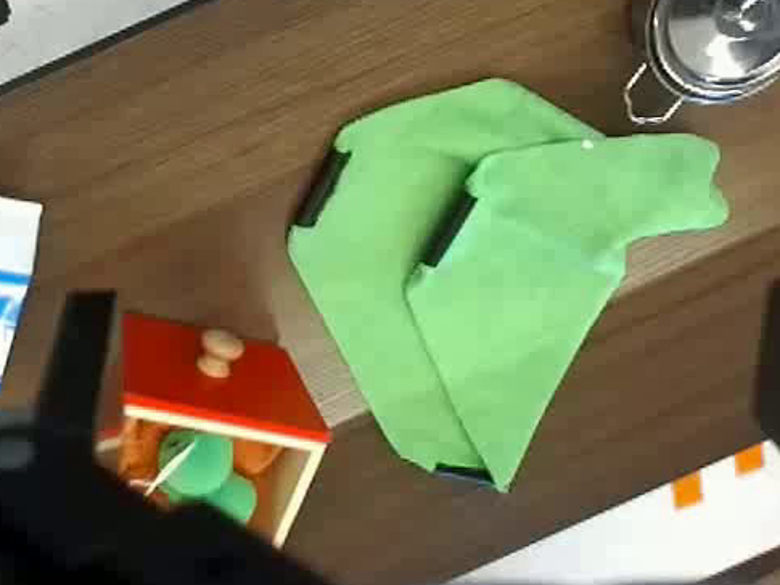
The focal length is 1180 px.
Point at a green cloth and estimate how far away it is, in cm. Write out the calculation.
Location: (586, 195)
Endpoints: (443, 385), (648, 135)
Size in the image = sqrt((648 - 443)^2 + (385 - 135)^2) = 323 px
Real size ≈ 18.9 cm
Distance from the camera = focal length * real size / size in the image = 1180 * 18.9 / 323 = 69.0 cm
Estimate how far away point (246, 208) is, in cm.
63.6
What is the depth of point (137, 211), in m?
0.625
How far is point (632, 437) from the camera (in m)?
0.774
